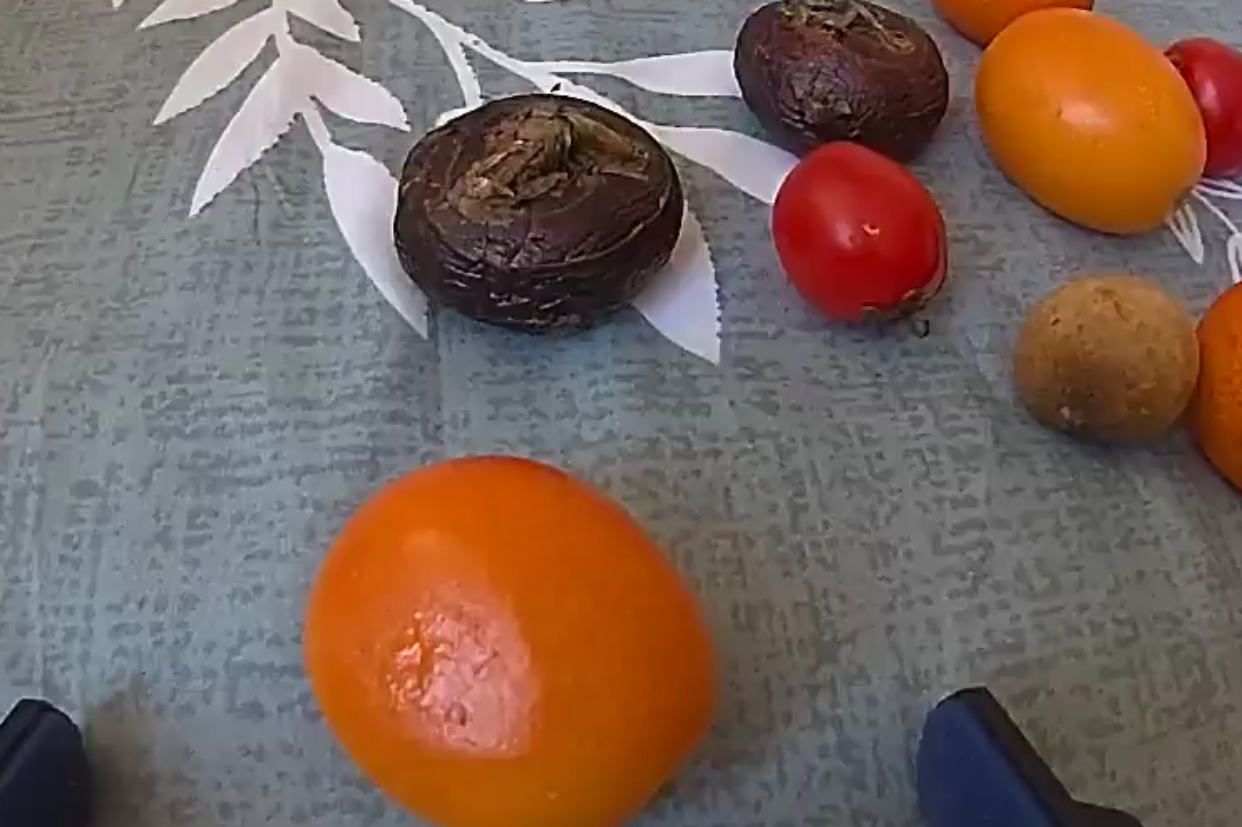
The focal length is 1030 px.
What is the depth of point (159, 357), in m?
0.146
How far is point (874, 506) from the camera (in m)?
0.129
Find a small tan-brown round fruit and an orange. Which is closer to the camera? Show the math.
Small tan-brown round fruit: at (1103, 347), depth ≈ 12.5 cm
Orange: at (509, 657), depth ≈ 8.9 cm
Comparison: 8.9 < 12.5
Answer: orange
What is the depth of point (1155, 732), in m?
0.108
